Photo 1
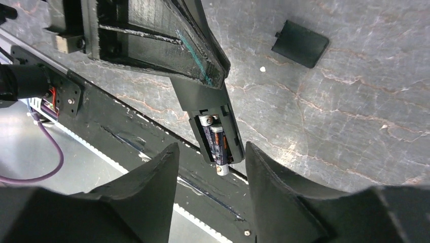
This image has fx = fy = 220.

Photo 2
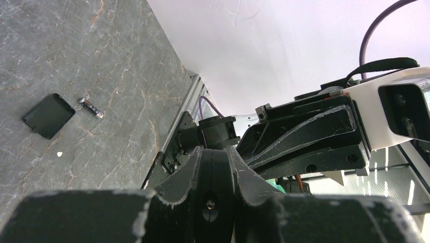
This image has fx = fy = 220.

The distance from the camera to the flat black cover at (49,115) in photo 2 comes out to 11 inches.
